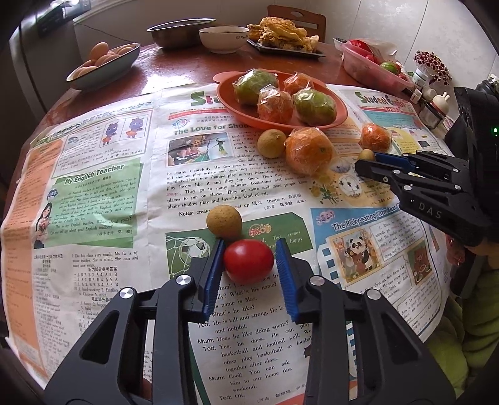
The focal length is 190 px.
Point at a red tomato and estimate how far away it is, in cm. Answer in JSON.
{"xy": [248, 259], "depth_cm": 10.3}
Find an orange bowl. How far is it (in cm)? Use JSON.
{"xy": [226, 93], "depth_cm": 19.5}
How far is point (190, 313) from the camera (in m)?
0.064
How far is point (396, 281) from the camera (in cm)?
12.1
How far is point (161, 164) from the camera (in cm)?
16.0
